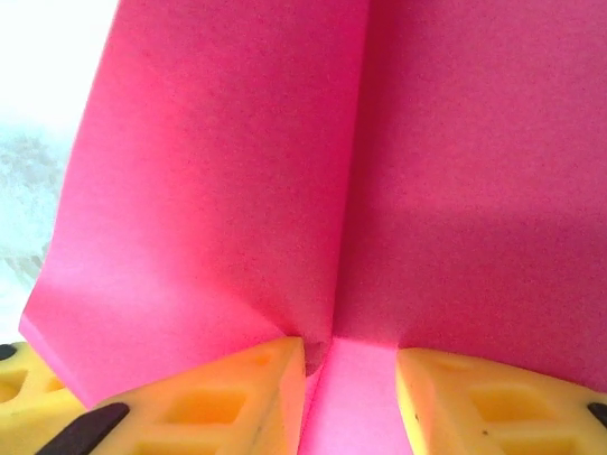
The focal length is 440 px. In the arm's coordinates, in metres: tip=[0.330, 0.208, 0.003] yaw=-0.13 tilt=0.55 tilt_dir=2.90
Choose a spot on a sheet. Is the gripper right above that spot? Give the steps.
Sheet: pixel (448, 140)
Going straight down, the gripper lands at: (361, 357)
Error right in the picture: about 0.014 m
Error up in the picture: about 0.048 m
Picture right, in the arm's axes = (cos(yaw), sin(yaw)) = (cos(-0.13), sin(-0.13)) = (0.992, -0.130)
Picture up, in the arm's axes = (-sin(yaw), cos(yaw)) = (0.130, 0.992)
Move = error right * picture right + error up * picture up = 0.014 * (0.992, -0.130) + 0.048 * (0.130, 0.992) = (0.020, 0.046) m
New position = tip + move = (0.330, 0.208) + (0.020, 0.046) = (0.350, 0.254) m
Length of the move = sqrt(0.020^2 + 0.046^2) = 0.050 m
Lined up (within 0.02 m)? 0.050 >= 0.02, so no
